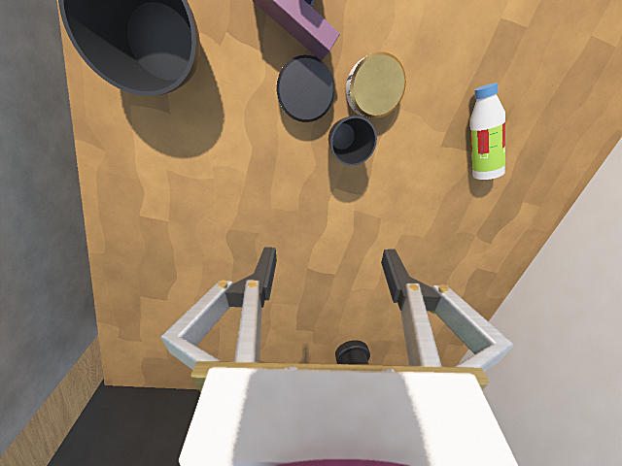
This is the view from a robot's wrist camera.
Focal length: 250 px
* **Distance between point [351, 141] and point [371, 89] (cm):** 8.3
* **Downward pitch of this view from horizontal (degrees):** 63
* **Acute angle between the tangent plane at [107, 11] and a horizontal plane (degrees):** 75
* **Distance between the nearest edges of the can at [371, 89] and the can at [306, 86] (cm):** 2.2
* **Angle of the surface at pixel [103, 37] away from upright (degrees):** 14
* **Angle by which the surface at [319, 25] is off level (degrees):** 0
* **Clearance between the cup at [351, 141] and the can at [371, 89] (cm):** 1.2
